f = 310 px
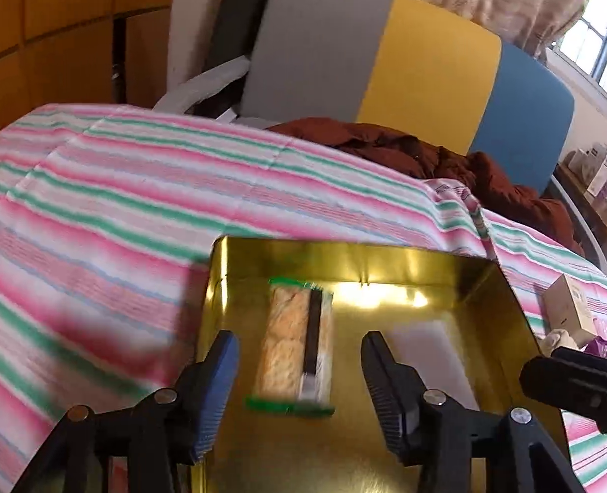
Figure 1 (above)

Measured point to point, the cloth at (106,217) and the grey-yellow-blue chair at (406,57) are 879 millimeters apart.
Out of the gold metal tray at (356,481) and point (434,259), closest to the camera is the gold metal tray at (356,481).
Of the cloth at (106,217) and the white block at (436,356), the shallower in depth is the white block.
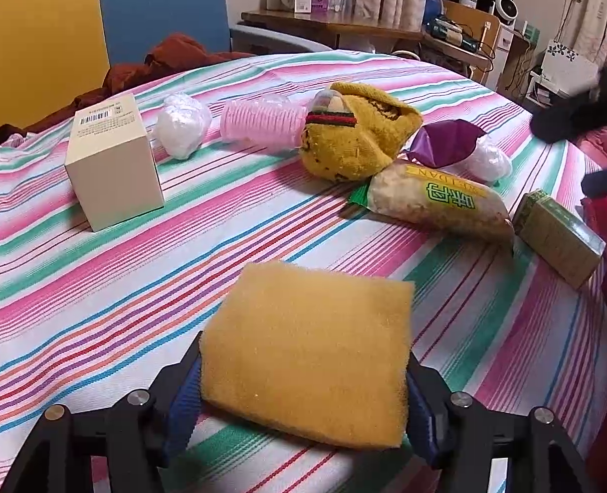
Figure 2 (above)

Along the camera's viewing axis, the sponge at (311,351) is 91 millimeters out.
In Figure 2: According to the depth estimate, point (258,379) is 87 millimeters from the camera.
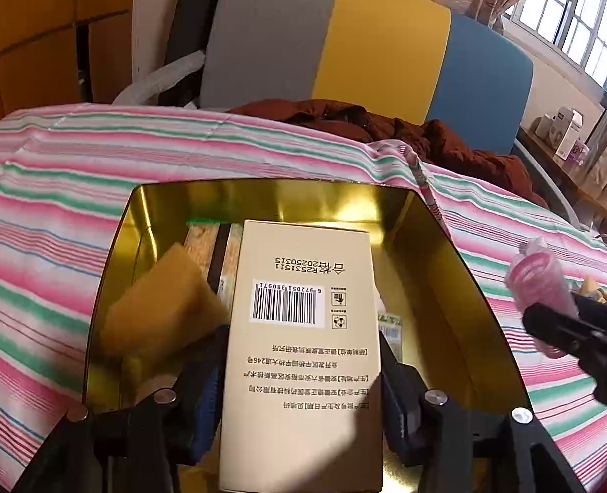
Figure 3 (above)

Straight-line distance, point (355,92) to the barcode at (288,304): 934 millimeters.
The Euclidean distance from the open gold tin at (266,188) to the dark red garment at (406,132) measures 671 millimeters.
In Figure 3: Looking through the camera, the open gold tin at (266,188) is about 274 millimeters away.
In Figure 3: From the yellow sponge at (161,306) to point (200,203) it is 144 millimeters.
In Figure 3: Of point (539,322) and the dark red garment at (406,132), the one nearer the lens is point (539,322).
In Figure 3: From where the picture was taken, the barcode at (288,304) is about 101 millimeters away.
